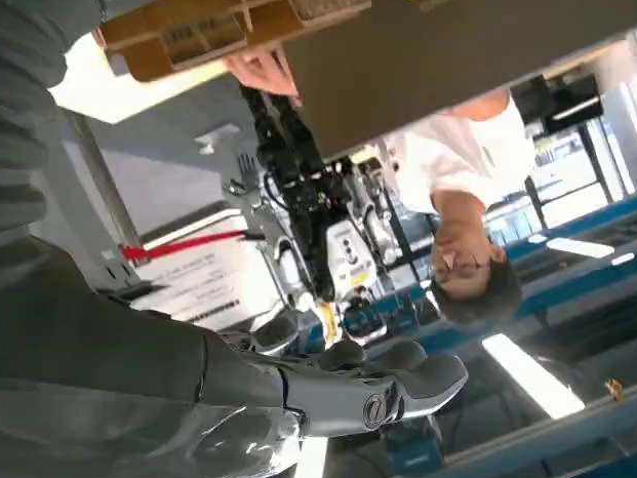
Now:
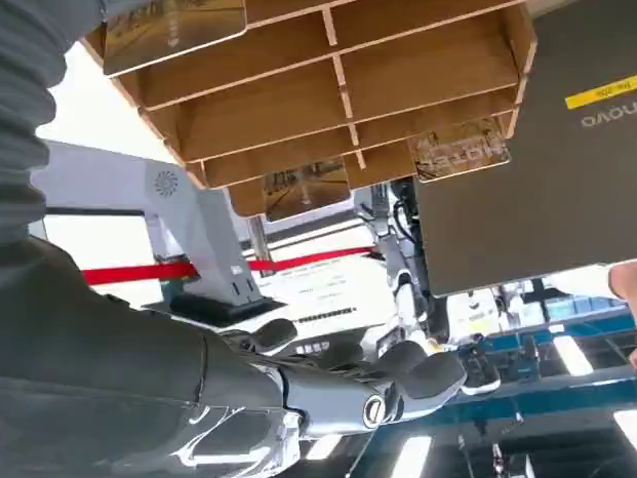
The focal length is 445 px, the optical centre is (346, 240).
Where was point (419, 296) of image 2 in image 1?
[301, 264]
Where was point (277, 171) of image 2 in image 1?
[174, 28]
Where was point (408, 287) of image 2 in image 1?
[290, 253]
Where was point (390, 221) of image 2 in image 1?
[262, 192]
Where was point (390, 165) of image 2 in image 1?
[276, 27]
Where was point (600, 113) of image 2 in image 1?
[433, 0]
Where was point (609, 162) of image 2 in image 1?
[445, 35]
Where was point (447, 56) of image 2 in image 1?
out of view
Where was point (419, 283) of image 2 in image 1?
[298, 248]
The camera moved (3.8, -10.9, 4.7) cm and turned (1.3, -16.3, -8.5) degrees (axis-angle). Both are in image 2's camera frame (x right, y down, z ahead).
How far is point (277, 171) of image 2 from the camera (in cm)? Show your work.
Match in image 1: (174, 28)
Lens distortion: small
With the camera's turn undone = (174, 28) rotated by (-1.3, 16.3, 8.5) degrees = (339, 39)
Shift in y = 39 − 171 = -132 px
Pixels from centre = 39 − 240 = -201 px
Depth = (focal length × move down − pixels from centre × move ahead) / shift = (445 × (-10.9) − (-201) × 4.7) / (-132) = (-4850.5 − (-944.7)) / (-132) = -3905.8 / (-132) = 29.6 cm
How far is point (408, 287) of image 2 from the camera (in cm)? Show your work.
Match in image 1: (290, 253)
Lens distortion: small
With the camera's turn undone = (290, 253) rotated by (-1.3, 16.3, 8.5) degrees = (415, 264)
Shift in y = 264 − 287 = -23 px
Pixels from centre = 264 − 240 = 24 px
Depth = (focal length × move down − pixels from centre × move ahead) / shift = (445 × (-10.9) − 24 × 4.7) / (-23) = (-4850.5 − 112.8) / (-23) = -4963.3 / (-23) = 215.8 cm
